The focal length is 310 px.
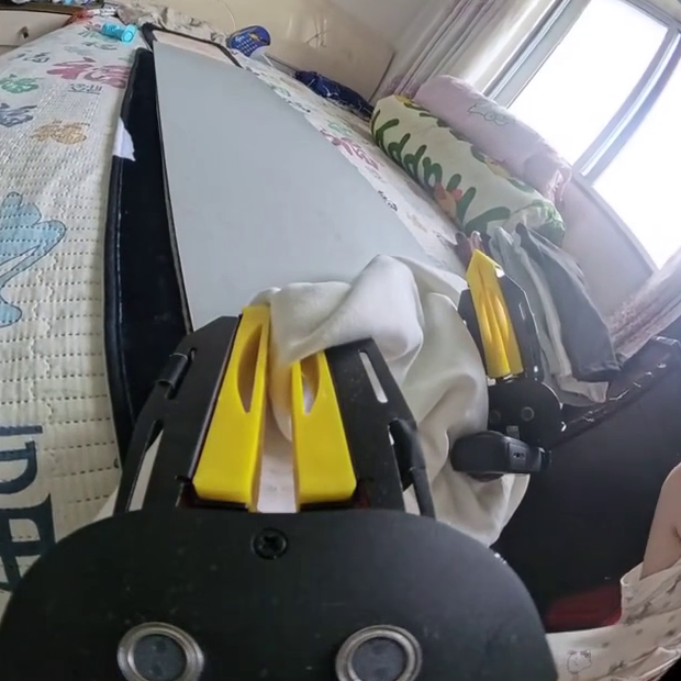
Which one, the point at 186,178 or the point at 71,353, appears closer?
the point at 71,353

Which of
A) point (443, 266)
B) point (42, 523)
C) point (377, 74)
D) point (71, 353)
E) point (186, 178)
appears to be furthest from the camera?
point (377, 74)

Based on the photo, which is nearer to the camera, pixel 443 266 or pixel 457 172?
pixel 443 266

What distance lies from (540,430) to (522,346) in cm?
12.5

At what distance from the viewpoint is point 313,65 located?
258.4 centimetres

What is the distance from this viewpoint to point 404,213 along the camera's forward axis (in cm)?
109.1

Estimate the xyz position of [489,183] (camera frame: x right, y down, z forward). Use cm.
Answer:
(87.8, -83.9, 152.4)

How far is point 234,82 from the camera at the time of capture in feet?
3.50

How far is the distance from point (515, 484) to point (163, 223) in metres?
0.73

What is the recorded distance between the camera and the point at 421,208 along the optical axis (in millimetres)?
1356

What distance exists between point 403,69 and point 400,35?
599 mm

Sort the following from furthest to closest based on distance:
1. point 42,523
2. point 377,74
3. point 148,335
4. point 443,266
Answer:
point 377,74 → point 443,266 → point 148,335 → point 42,523

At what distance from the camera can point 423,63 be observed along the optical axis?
245.5cm

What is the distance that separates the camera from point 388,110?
1.95 m

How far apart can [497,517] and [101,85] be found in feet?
4.24

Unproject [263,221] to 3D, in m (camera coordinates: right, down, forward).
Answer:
(-0.128, -0.203, 0.489)

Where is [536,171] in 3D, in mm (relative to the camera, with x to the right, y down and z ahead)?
(1226, -938, 1502)

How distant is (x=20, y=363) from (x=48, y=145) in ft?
1.34

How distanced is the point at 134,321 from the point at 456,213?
1.79 metres

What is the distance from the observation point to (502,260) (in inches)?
42.99

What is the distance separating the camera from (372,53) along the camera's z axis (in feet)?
8.88

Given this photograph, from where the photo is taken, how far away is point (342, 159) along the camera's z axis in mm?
1025

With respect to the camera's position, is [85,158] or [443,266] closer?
[85,158]
